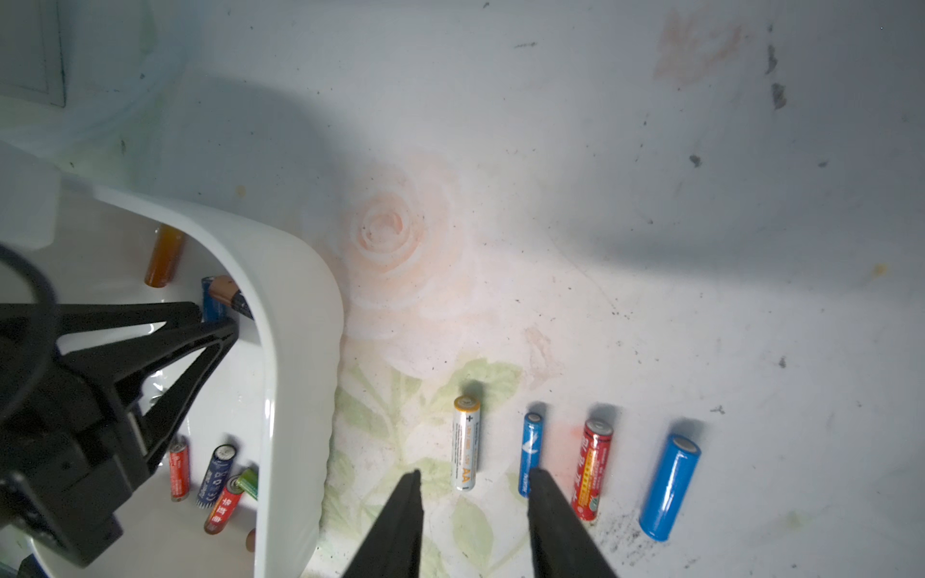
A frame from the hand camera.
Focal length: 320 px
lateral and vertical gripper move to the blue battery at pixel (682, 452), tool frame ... Right: 100 mm, down: 40 mm
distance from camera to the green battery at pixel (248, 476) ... 223 mm
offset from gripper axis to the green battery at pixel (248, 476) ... Left: 150 mm, down: 115 mm
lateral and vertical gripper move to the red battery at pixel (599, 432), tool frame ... Right: 65 mm, down: 39 mm
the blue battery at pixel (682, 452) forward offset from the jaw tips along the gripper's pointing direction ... 43 mm
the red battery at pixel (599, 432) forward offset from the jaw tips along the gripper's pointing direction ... 54 mm
